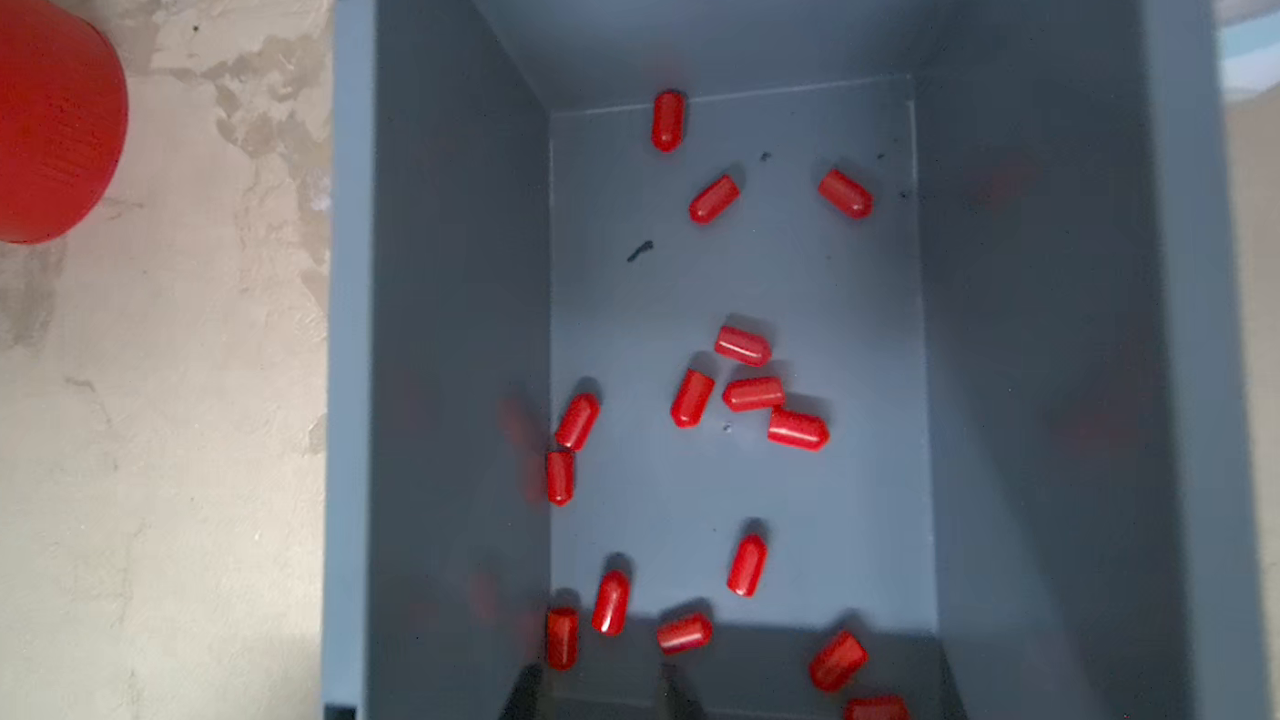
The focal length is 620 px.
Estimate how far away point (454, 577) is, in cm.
15.6
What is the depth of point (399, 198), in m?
0.14
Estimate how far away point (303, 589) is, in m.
0.25
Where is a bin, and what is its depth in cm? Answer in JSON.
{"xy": [458, 290], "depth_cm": 16.2}
